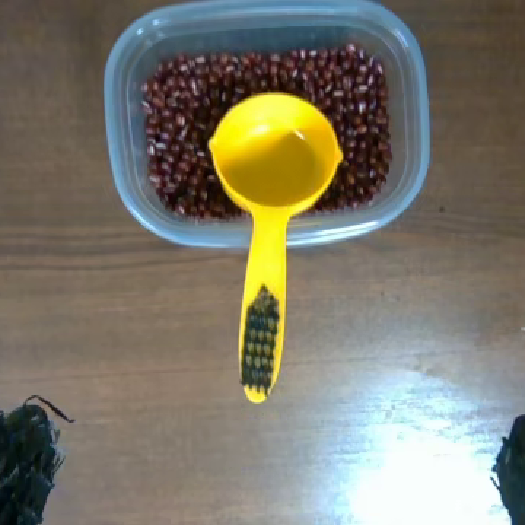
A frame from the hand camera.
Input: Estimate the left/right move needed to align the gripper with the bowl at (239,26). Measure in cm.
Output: left by 2 cm
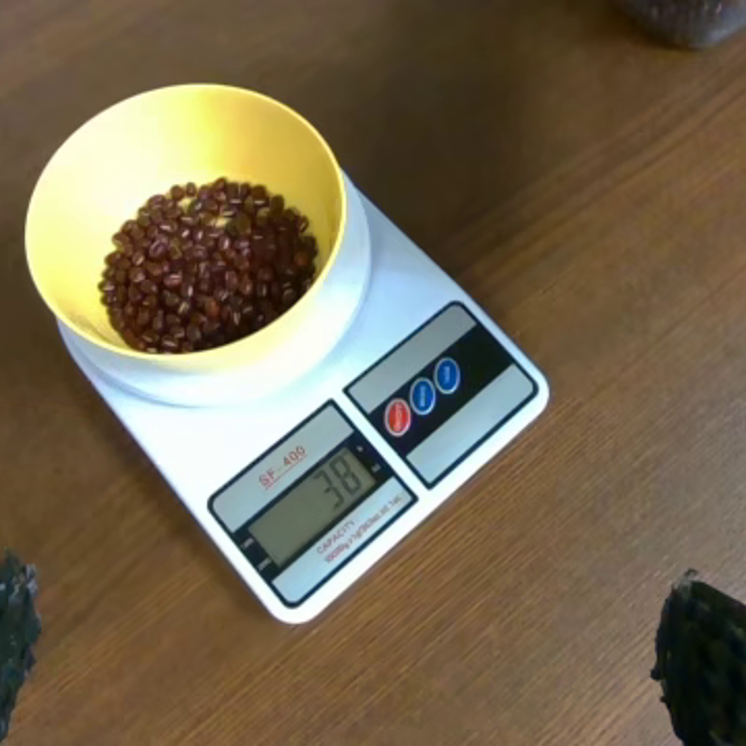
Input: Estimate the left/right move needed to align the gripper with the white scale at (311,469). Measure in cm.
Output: left by 2 cm
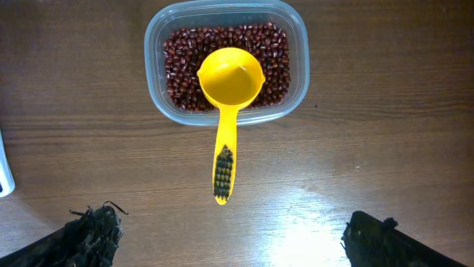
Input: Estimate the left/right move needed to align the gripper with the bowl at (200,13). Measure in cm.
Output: left by 4 cm
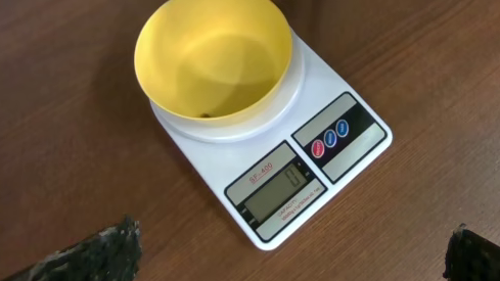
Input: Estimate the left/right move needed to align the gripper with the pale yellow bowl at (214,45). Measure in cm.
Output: left by 8 cm
